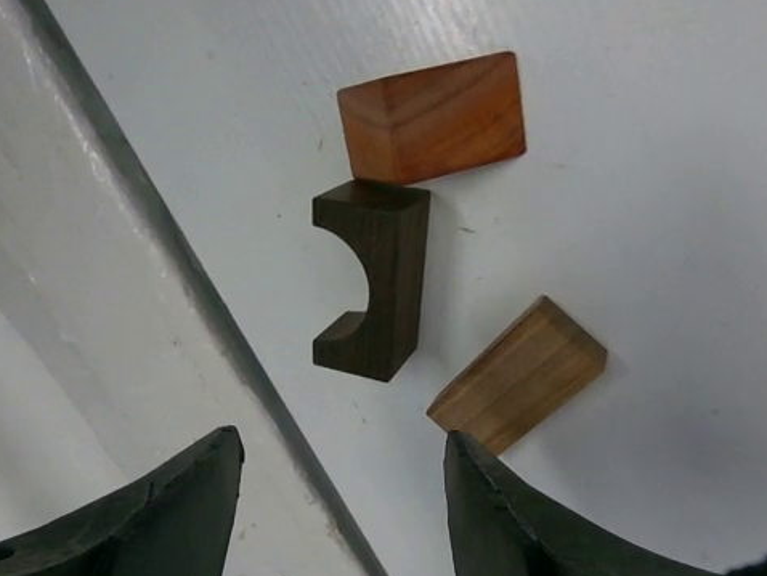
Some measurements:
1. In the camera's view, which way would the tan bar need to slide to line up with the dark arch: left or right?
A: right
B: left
B: left
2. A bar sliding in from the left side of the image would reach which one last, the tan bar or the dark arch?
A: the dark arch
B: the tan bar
B: the tan bar
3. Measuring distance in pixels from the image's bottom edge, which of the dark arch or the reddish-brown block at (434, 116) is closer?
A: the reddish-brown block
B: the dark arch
B: the dark arch
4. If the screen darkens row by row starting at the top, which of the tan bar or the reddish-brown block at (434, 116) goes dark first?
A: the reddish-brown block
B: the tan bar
A: the reddish-brown block
